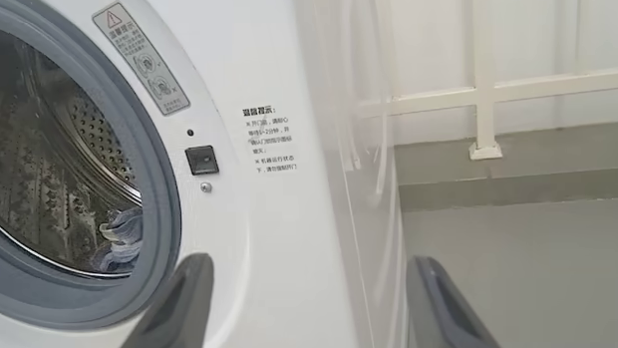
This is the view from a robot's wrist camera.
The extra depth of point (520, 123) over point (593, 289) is 460 mm.
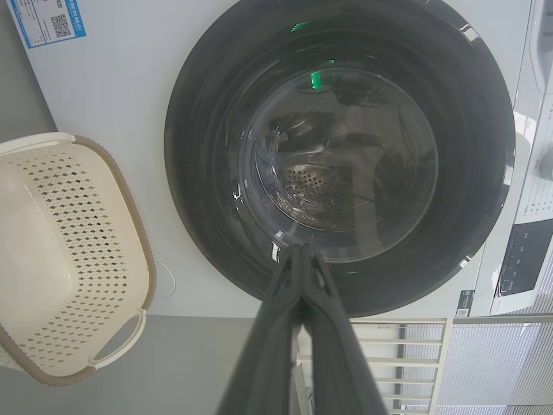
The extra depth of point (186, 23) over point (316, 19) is 55 mm.
